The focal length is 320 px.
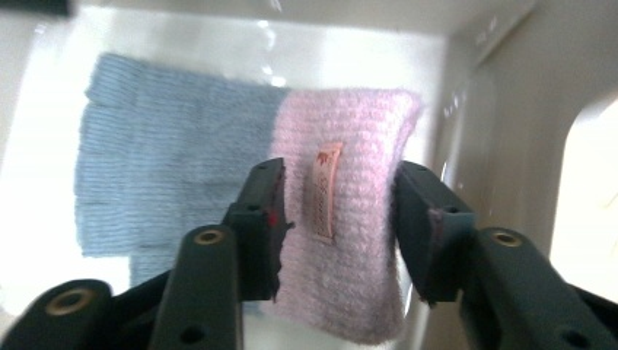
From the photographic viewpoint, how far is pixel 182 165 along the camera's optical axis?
0.435 ft

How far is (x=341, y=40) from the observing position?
153 millimetres

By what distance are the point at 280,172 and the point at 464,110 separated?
0.315 feet

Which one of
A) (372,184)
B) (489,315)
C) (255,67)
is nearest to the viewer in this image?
(489,315)

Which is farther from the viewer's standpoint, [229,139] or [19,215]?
[19,215]

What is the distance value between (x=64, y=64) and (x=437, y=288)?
217 millimetres

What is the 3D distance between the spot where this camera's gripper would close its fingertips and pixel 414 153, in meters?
0.05

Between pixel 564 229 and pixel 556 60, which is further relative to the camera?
pixel 564 229

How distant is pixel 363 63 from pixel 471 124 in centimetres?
5.7

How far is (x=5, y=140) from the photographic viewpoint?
0.17 metres

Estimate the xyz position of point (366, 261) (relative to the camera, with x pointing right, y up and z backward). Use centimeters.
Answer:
(1.6, -2.4, -9.0)

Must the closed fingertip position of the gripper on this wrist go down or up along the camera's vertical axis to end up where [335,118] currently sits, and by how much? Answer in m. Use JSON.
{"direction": "up", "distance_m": 0.025}

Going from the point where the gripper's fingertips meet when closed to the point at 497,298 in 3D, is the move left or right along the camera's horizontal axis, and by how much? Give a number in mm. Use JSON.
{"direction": "right", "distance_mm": 24}

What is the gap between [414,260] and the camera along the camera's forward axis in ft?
0.27

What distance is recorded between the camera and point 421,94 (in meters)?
0.14

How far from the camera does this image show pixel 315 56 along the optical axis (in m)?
0.15

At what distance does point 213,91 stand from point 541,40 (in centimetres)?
12.9

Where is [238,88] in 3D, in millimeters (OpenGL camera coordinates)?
(-33, 40, -146)

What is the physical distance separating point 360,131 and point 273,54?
3.35 inches

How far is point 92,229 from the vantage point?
0.14 metres

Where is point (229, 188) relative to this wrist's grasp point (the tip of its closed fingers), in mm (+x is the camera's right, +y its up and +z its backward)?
(-42, 2, -16)

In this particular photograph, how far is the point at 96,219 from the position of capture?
5.41 inches

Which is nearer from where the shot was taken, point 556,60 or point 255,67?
point 556,60

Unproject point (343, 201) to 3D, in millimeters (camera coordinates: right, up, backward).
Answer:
(10, -8, -93)

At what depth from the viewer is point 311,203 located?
9.9 centimetres

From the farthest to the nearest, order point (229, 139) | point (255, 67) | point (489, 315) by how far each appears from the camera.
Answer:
point (255, 67) > point (229, 139) > point (489, 315)

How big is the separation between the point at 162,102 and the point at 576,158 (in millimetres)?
185
